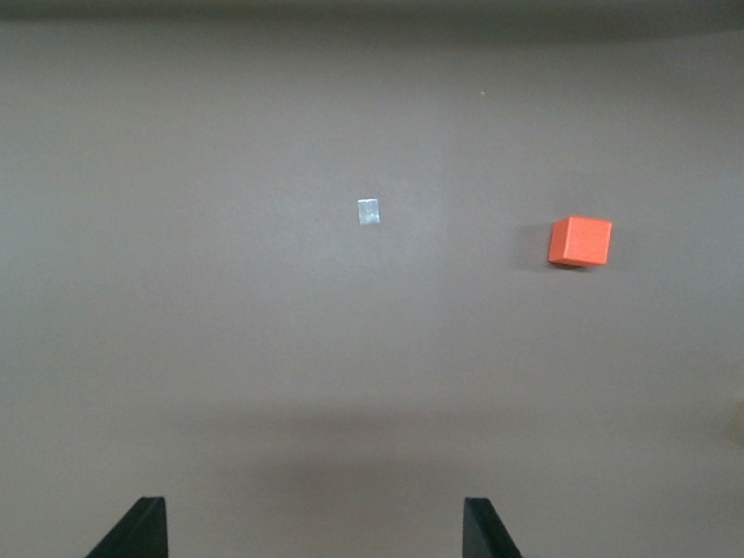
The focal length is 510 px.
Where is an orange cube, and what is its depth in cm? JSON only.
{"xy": [580, 242], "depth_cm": 55.5}
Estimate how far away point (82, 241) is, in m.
0.614
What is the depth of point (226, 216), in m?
0.609
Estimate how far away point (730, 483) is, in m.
0.619
